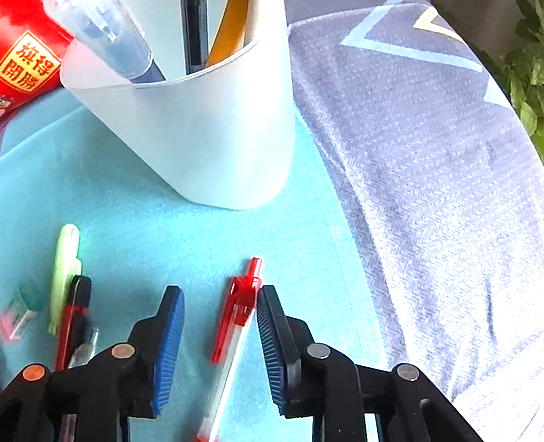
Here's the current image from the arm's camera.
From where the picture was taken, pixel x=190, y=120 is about 77 millimeters away.
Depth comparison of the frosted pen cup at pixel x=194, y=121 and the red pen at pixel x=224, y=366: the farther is the red pen.
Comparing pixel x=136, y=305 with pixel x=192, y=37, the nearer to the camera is pixel x=192, y=37.
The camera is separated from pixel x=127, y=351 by 72 millimeters.
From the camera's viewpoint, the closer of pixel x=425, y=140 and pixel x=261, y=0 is pixel x=261, y=0.
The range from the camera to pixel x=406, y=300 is 129 millimeters.
